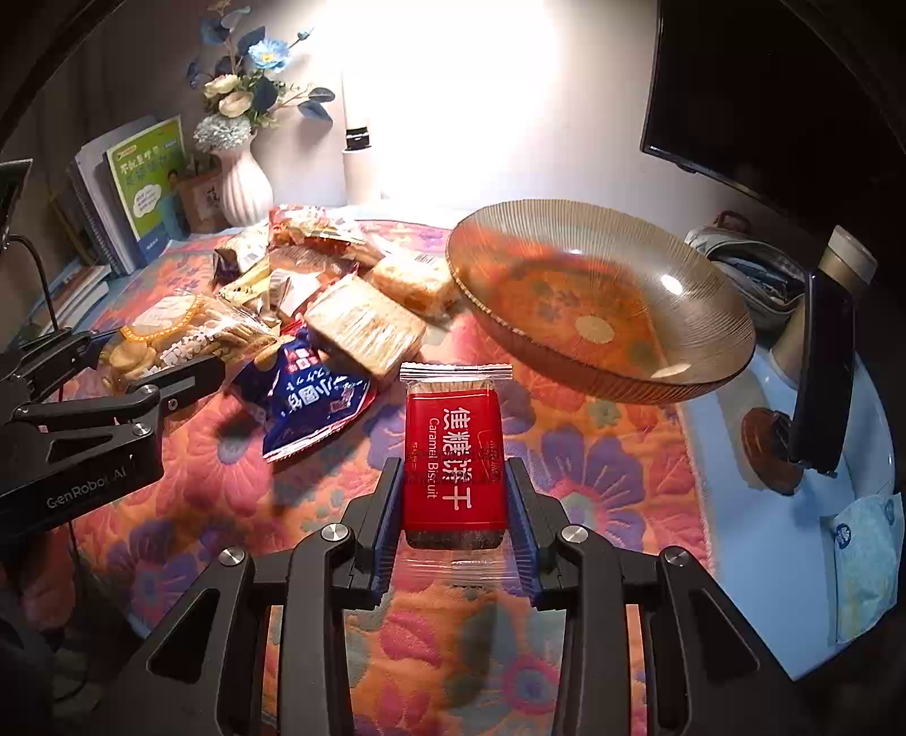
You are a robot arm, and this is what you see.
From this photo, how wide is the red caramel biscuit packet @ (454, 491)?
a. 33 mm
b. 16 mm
a.
